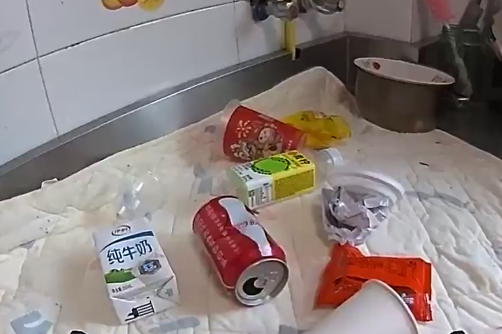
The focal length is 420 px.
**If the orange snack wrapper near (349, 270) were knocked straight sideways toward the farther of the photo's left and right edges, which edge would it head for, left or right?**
left

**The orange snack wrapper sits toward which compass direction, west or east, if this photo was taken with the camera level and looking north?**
east

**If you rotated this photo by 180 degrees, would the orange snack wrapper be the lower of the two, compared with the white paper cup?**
yes

